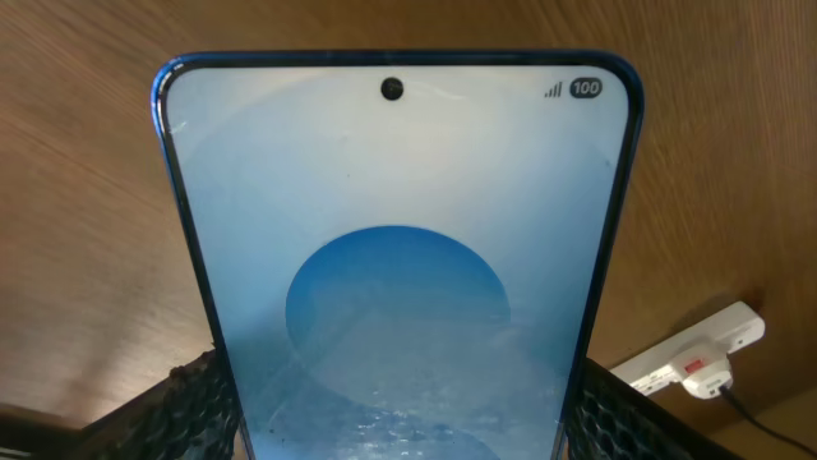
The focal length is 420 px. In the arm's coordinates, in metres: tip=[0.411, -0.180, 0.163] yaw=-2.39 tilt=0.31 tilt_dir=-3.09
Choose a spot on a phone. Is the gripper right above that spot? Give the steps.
Phone: at (397, 243)
Spot straight below the gripper: (405, 377)
Offset right in the image ~ -0.001 m
Offset up in the image ~ 0.040 m
Image right, in the arm's axes = (cos(yaw), sin(yaw)) = (cos(-2.39), sin(-2.39)) = (-0.731, -0.683)
Image up, in the arm's axes = (-sin(yaw), cos(yaw)) = (0.683, -0.731)
Move = offset right * image right + offset up * image up = -0.001 * (-0.731, -0.683) + 0.040 * (0.683, -0.731) = (0.028, -0.029) m
Goal = tip + move = (0.411, -0.180) + (0.028, -0.029) = (0.439, -0.209) m
Distance to move = sqrt(0.028**2 + (-0.029)**2) = 0.040 m
Lined up (within 0.02 m)? 0.040 >= 0.02, so no
